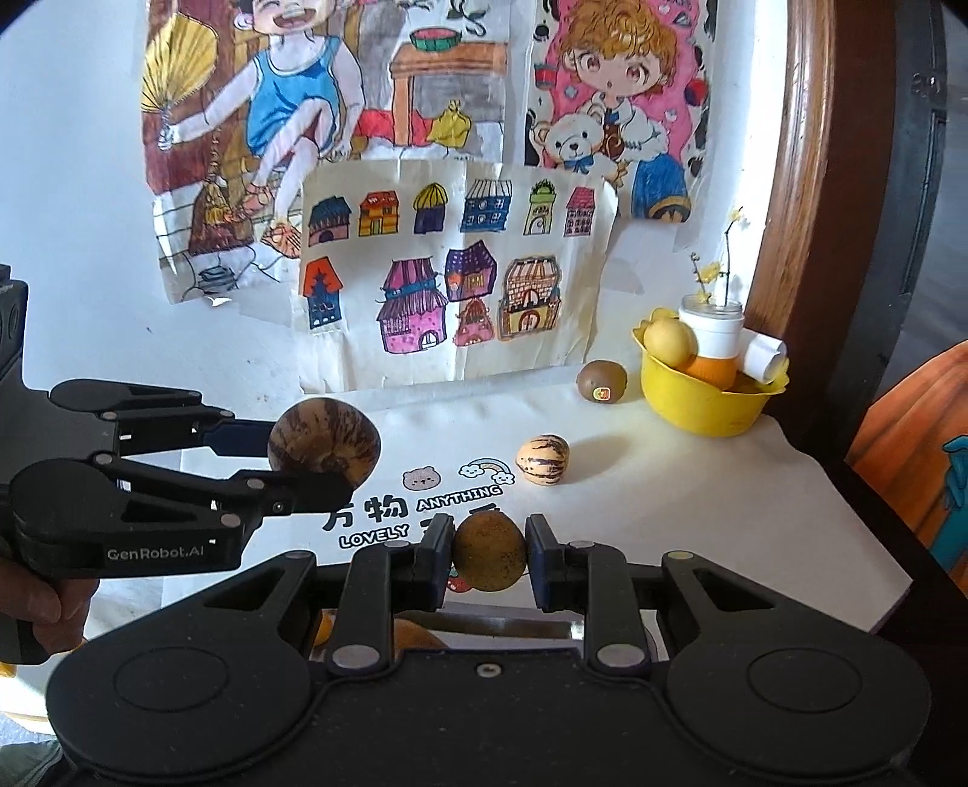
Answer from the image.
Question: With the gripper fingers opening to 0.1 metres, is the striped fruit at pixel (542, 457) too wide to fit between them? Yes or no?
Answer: No.

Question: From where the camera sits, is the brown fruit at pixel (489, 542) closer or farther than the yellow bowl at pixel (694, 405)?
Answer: closer

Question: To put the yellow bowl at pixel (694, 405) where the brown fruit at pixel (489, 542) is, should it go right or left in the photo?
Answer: left

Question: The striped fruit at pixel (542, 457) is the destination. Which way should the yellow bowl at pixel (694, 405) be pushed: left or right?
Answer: left

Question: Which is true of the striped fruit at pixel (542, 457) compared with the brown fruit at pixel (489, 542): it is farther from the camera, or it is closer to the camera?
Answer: farther

